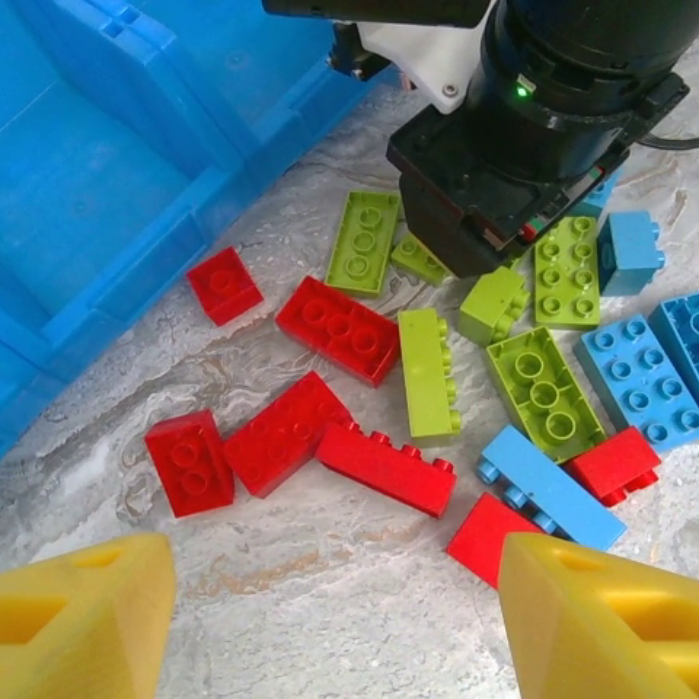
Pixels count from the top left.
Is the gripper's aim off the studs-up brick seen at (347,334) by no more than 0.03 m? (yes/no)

No.

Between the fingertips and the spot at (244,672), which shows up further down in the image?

The spot at (244,672).

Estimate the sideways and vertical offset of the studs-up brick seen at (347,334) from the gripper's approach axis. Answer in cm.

0.7 cm to the right; 4.9 cm down.

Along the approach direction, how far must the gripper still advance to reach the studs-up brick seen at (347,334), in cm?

Roughly 20.4 cm.

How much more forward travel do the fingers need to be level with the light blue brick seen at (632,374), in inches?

Roughly 6.6 in.

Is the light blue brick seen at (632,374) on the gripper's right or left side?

Right.

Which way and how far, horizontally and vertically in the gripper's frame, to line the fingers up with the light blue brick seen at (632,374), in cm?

13.9 cm to the right; 5.3 cm down.

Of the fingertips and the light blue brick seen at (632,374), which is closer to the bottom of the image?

The fingertips.

